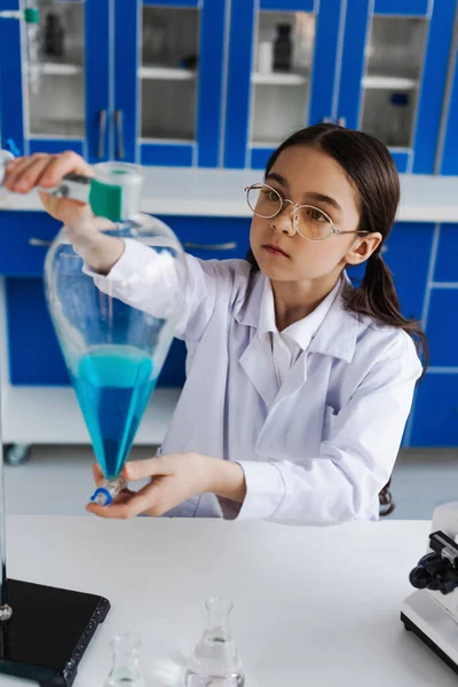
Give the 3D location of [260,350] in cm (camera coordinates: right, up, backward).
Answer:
(6, -1, -139)

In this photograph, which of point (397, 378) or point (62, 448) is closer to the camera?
point (397, 378)

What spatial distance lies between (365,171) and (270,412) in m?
0.45

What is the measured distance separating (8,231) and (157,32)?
1043 millimetres

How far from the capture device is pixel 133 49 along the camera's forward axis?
274 centimetres

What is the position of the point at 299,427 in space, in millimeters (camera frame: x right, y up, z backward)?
(127, -152, -1342)

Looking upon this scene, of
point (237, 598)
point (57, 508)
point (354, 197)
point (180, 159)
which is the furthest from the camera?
point (180, 159)

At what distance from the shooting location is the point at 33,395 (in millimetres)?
3000

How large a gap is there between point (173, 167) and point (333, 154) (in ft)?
5.94

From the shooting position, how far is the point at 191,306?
139 centimetres

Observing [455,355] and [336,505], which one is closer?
[336,505]

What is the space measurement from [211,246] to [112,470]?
1.79 metres

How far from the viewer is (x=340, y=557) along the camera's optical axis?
3.74 ft

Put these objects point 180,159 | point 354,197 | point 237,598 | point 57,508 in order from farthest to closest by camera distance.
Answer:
point 180,159
point 57,508
point 354,197
point 237,598

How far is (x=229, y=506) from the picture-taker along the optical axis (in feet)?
4.63

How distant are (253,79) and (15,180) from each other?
7.44ft

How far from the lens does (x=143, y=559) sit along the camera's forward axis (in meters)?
1.11

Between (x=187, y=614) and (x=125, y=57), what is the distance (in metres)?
2.28

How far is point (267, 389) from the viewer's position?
138 centimetres

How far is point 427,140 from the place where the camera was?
3.00 m

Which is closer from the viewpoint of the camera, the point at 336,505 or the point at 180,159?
the point at 336,505

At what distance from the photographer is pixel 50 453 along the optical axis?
287 cm

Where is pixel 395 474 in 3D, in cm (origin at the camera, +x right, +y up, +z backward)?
(64, -51, -287)
